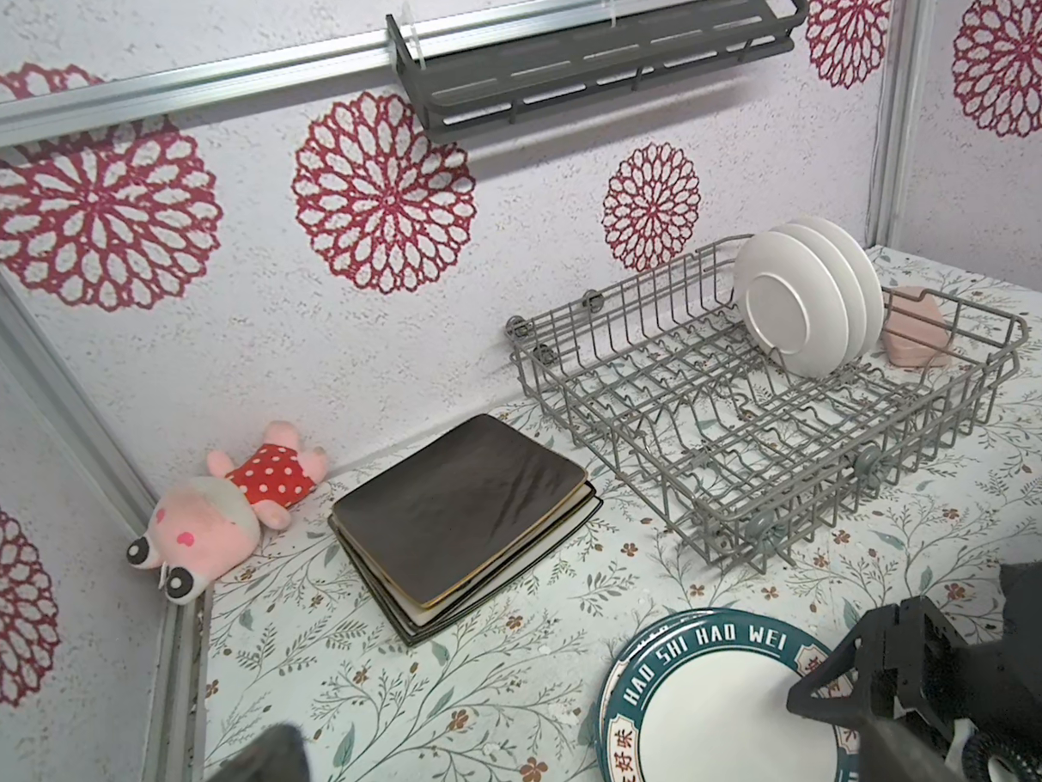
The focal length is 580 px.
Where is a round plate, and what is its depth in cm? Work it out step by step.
Position in the image: (789, 296)
Edges: (752, 237), (829, 371)
Apparent size = sqrt((829 - 752)^2 + (371 - 237)^2) = 155 px
Real size: about 17.3 cm
Distance from the camera = focal length * real size / apparent size = 580 * 17.3 / 155 = 64.7 cm
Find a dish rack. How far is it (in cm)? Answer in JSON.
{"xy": [755, 450], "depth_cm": 64.9}
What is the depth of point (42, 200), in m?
0.541
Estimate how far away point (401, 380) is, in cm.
77.9
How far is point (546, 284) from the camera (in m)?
0.821
